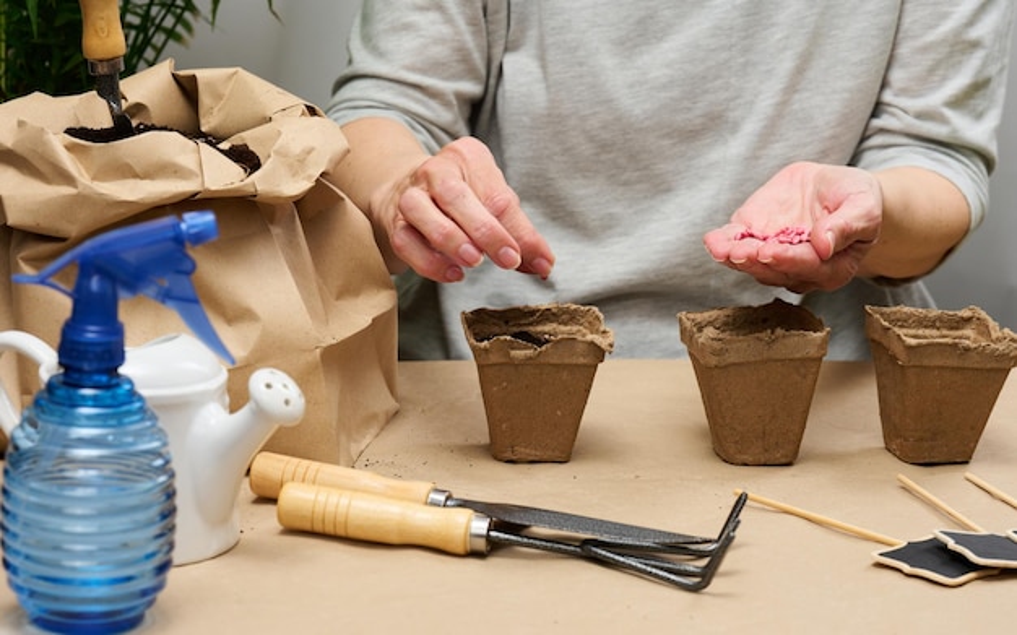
The camera is separated from the spray bottle nozzle by 0.857 metres.
Of the point at (567, 145) and the wooden tool handle at pixel (376, 518), nearest the camera position is the wooden tool handle at pixel (376, 518).
Relative to the camera, the wooden stick at pixel (824, 520) sits at a depth of 1.030 metres.
The wooden tool handle at pixel (376, 518) and the empty peat pot at pixel (756, 377) are 0.249 metres apart.
The empty peat pot at pixel (756, 377) is at a depth of 1.110 metres.
In this image, the depth of the point at (897, 5) is roughly 1.416 metres.
The wooden stick at pixel (824, 520) and the point at (712, 546) sit about 0.078 metres from each other.
